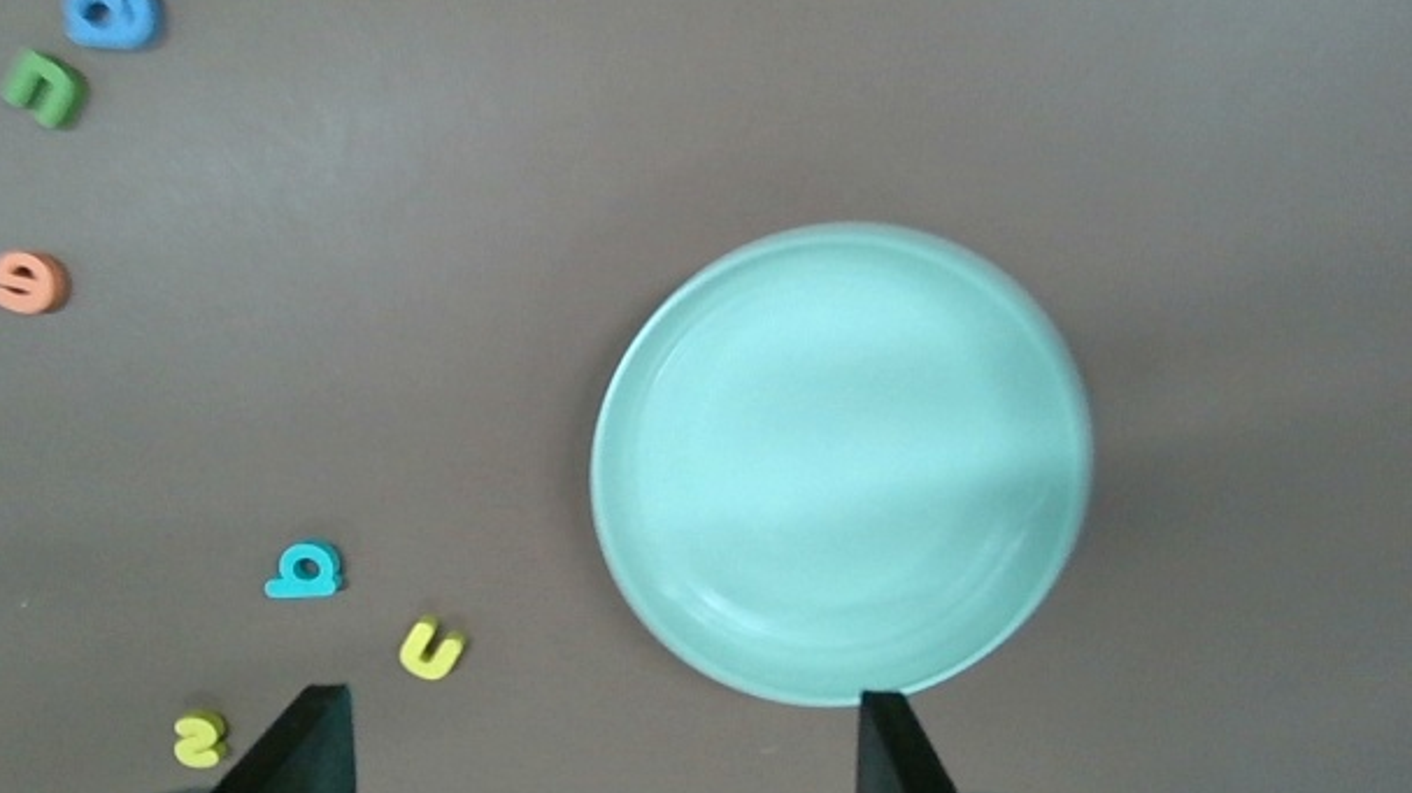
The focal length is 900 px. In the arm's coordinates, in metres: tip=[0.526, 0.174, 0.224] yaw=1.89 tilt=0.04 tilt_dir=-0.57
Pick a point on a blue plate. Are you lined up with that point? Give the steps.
Blue plate: pixel (840, 463)
Spot straight below the gripper: (659, 455)
Offset right in the image ≈ 0.076 m
Offset up in the image ≈ -0.005 m
Image right, in the arm's axes = (cos(yaw), sin(yaw)) = (cos(1.89), sin(1.89)) = (-0.314, 0.949)
Image up, in the arm's axes = (-sin(yaw), cos(yaw)) = (-0.949, -0.314)
Move = offset right · image right + offset up · image up = 0.076 · (-0.314, 0.949) + (-0.005) · (-0.949, -0.314) = (-0.019, 0.074) m
New position = tip + move = (0.526, 0.174) + (-0.019, 0.074) = (0.507, 0.248) m
Length of the move = √((-0.019)² + 0.074²) = 0.076 m
Lined up (within 0.02 m)? 0.076 ≥ 0.02, so no
